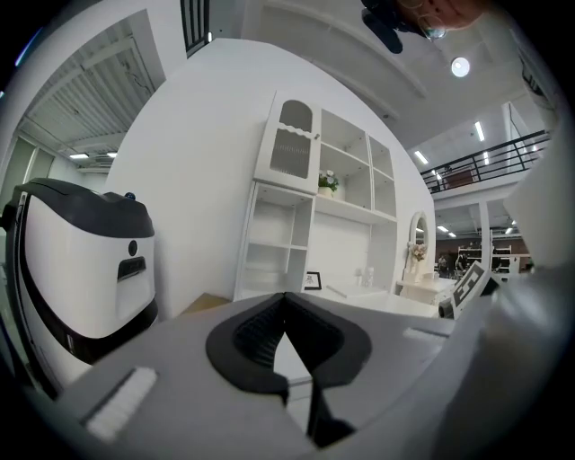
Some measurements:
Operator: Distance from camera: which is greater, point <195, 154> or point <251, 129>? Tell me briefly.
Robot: Point <251, 129> lies farther out.
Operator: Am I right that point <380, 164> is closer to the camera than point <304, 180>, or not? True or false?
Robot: false
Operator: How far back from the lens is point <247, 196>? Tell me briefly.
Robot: Estimated at 0.772 metres.
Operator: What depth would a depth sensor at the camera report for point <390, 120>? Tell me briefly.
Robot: The camera is 3.355 metres from point <390, 120>.
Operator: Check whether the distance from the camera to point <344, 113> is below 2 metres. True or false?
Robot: true
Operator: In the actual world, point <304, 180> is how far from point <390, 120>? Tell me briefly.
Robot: The distance is about 5.858 metres.
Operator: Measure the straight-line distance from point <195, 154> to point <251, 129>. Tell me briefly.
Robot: Around 0.409 metres.
